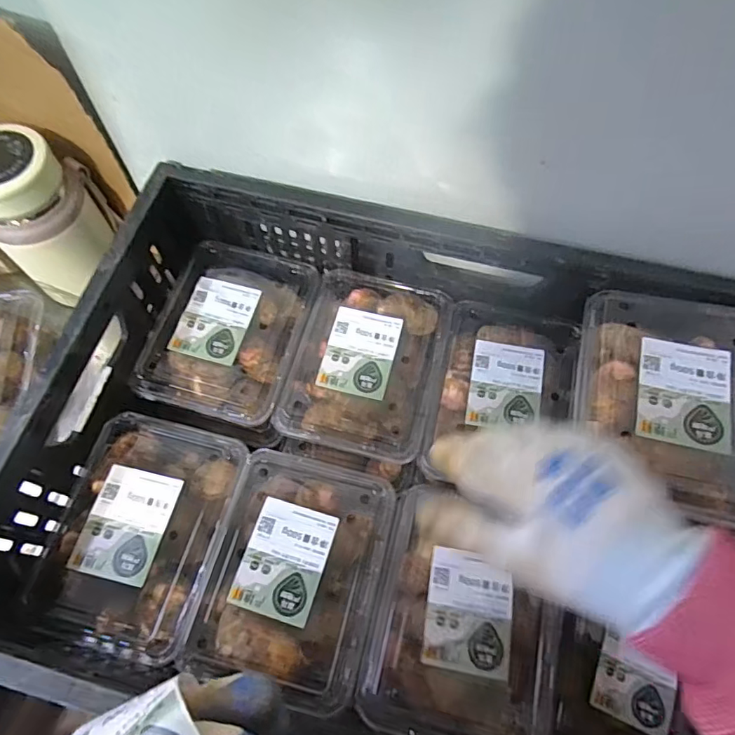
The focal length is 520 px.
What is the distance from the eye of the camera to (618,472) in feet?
0.838

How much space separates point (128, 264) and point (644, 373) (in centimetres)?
41.9

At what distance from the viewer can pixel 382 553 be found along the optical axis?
40.9cm

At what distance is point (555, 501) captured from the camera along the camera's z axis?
0.808ft

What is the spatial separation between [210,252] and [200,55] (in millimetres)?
177

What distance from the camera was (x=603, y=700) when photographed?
41.4 centimetres

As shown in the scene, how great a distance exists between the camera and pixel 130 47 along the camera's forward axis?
15.89 inches

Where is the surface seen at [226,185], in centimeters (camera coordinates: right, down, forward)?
(-12.4, -16.1, 45.9)

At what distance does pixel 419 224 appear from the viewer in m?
0.442

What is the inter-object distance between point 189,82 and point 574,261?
0.347m

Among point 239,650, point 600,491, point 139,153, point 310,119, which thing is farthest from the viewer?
point 139,153

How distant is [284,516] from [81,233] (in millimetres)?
335

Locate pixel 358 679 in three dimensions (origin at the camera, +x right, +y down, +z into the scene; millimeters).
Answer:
(-6, 223, 371)

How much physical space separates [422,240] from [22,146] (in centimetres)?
35.1

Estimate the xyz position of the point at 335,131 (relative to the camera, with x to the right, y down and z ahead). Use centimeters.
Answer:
(-2.6, -19.4, 42.6)

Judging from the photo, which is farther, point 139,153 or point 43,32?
point 139,153

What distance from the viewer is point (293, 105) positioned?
16.62 inches

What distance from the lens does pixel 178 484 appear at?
1.342 ft

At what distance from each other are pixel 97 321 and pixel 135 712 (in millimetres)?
288

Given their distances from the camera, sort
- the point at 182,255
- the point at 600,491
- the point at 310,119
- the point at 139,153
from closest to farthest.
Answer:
1. the point at 600,491
2. the point at 310,119
3. the point at 139,153
4. the point at 182,255

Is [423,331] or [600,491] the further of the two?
[423,331]

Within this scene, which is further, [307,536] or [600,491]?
[307,536]

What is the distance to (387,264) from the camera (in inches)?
19.74
